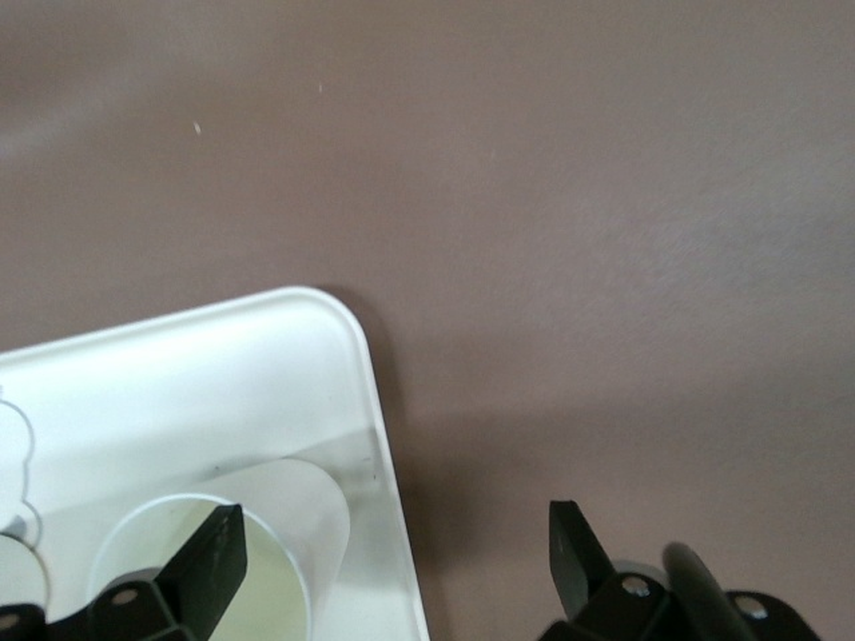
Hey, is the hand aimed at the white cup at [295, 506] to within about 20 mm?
No
